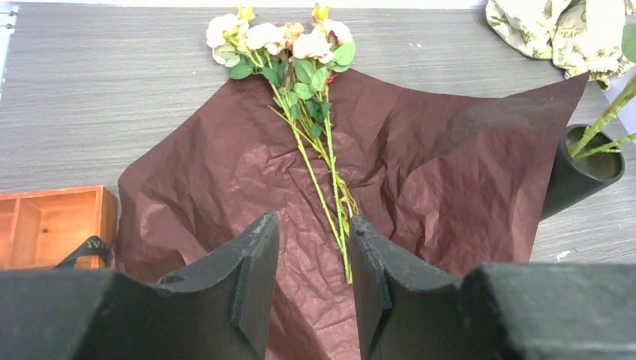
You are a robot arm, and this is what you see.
### Which way does the bouquet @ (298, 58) slide in the picture if it's pulled away from the vase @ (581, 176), right or left?
Left.

### Which of the gripper's sides, right or left, faces away from the vase from the wrist camera's view?
Left.

### If a radar at the camera scanned the scene, which of the vase or the bouquet would give the shorter echo delay?
The vase.

### If y coordinates were measured upward from the bottom edge of the photo, which of the bouquet or the vase would have the larger y?
The bouquet.

